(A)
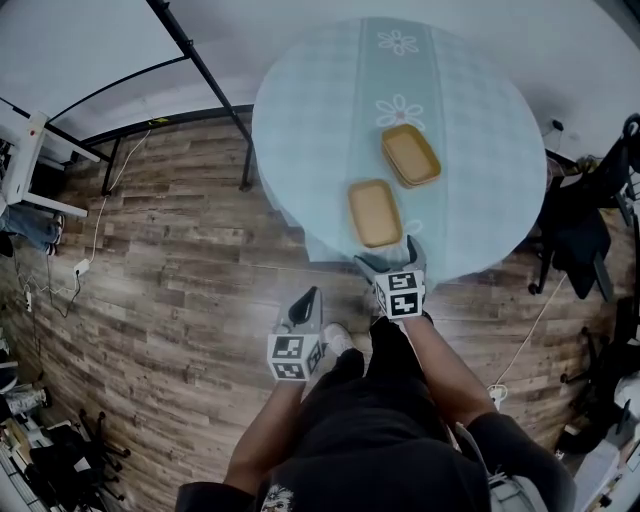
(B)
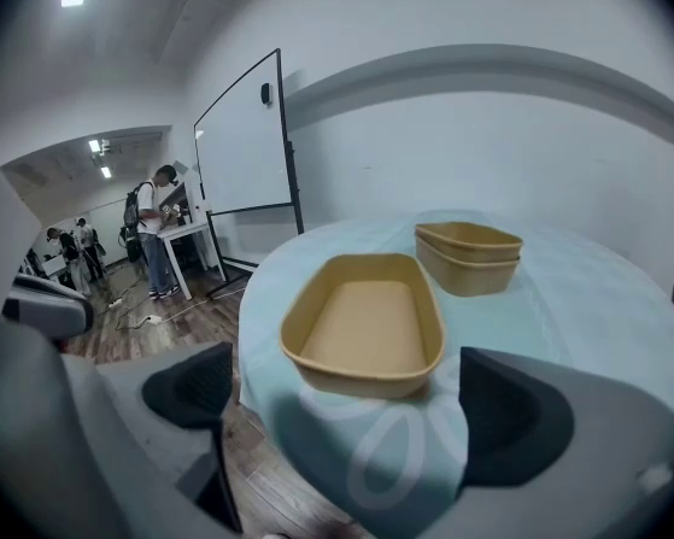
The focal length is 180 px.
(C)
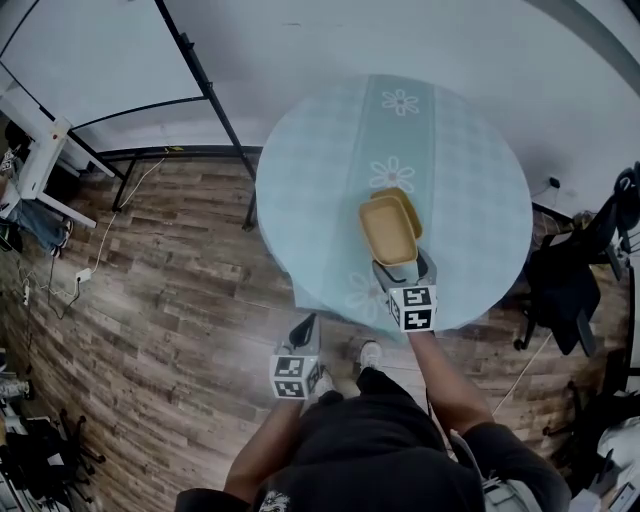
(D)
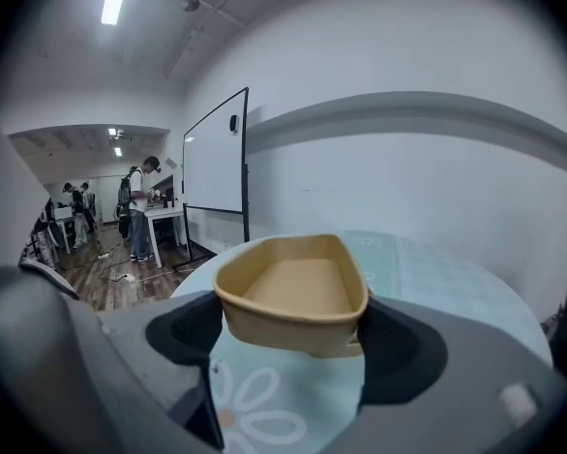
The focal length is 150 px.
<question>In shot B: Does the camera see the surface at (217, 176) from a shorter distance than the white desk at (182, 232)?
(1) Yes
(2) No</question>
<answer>1</answer>
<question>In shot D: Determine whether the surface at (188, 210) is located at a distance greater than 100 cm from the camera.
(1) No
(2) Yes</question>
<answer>2</answer>
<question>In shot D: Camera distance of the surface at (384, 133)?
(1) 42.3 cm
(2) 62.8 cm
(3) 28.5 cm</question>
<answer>2</answer>
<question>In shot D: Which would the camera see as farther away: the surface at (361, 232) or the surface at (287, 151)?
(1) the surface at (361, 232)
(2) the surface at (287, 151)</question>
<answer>2</answer>
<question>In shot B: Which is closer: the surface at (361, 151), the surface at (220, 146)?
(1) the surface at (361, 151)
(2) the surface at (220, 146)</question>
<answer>1</answer>
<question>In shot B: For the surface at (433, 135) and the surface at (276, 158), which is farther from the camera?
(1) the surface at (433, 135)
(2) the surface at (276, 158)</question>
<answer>2</answer>
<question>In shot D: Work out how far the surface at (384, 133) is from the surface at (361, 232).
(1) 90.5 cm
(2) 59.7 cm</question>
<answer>2</answer>
